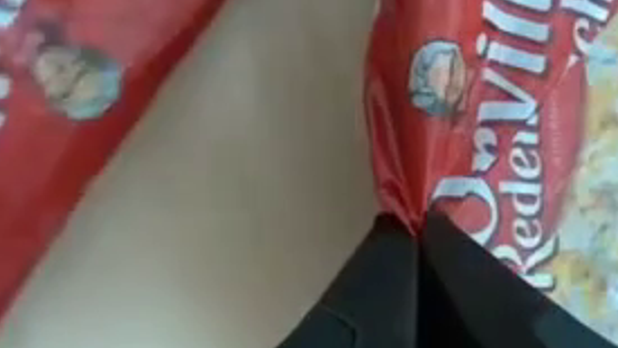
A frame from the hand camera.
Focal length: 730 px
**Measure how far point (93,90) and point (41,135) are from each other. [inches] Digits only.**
0.4

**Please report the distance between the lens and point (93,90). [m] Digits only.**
0.115

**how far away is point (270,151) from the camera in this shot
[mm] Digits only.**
136

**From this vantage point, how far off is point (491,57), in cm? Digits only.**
10.9

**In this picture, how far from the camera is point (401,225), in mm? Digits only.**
102

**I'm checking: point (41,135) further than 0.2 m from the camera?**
No.

